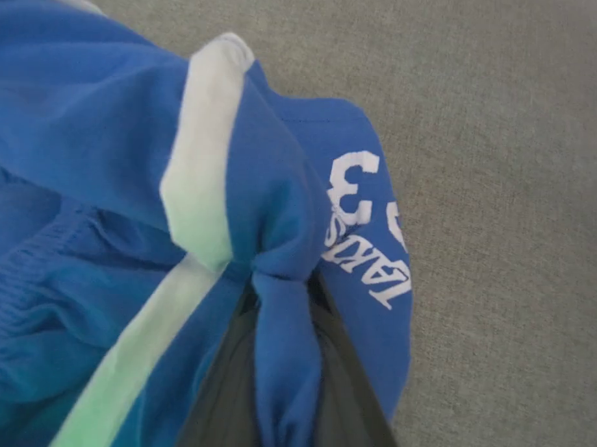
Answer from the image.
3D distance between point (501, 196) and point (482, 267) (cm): 4.2
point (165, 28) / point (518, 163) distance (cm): 21.6
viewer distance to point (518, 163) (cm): 17.2
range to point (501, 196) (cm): 16.3
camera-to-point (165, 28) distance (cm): 18.4
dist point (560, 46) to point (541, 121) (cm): 7.8
